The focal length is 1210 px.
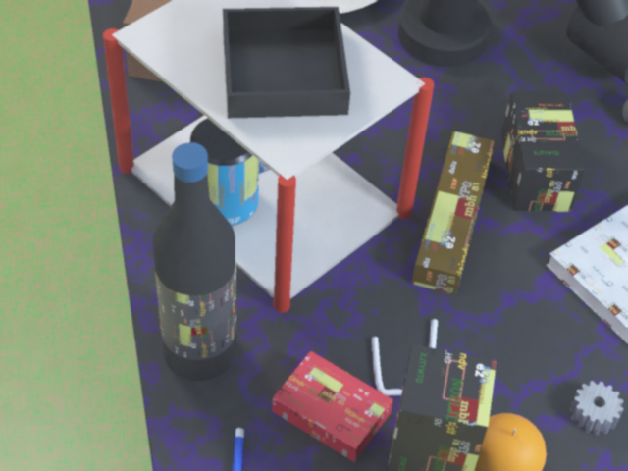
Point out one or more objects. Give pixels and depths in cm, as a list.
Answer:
- gear (597, 407): 121.0 cm
- box (542, 151): 135.3 cm

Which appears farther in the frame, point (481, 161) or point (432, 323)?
point (481, 161)

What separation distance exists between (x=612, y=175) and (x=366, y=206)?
0.302 m

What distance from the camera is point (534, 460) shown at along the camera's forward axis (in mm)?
1134

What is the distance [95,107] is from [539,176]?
1.352 metres

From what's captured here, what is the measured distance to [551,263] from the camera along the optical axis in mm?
1340

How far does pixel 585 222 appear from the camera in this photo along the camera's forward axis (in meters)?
1.389

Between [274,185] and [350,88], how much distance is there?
8.58 inches

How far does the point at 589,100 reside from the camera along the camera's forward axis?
59.48 inches

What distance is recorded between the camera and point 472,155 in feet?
4.576

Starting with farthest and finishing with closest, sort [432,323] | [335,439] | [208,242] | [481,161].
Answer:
1. [481,161]
2. [432,323]
3. [335,439]
4. [208,242]

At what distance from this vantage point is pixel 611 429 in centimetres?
122.2

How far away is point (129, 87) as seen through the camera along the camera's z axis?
1.488 metres

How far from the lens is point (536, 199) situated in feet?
4.522

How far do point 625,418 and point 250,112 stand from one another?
1.605 ft

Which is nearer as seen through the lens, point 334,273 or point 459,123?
point 334,273

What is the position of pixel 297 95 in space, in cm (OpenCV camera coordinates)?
(-1.6, -13.4, 116.3)

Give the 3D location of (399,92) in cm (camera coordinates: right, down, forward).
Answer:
(8.6, -14.3, 121.3)
